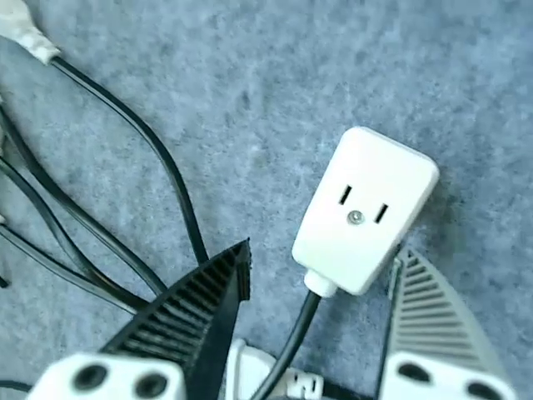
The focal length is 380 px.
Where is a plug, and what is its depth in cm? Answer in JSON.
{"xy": [375, 187], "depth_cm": 11.3}
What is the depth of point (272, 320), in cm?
15.6
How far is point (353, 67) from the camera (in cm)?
12.7
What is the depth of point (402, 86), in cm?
12.3
